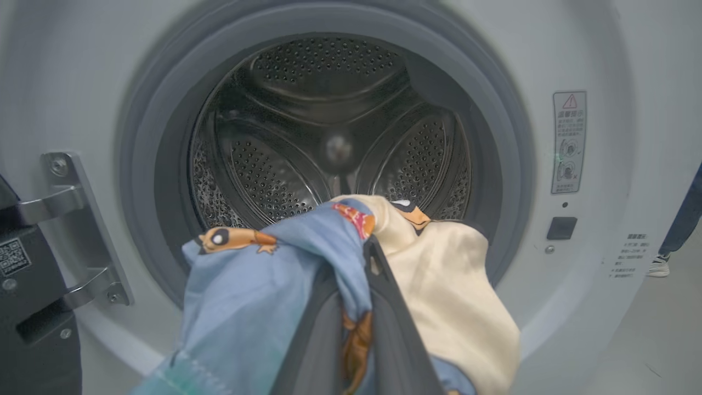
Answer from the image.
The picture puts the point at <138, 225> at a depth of 21 centimeters.
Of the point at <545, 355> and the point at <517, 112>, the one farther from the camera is the point at <545, 355>.
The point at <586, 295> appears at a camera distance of 23 centimeters.
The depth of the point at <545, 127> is 19 centimeters.
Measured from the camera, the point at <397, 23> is 16 centimeters away.
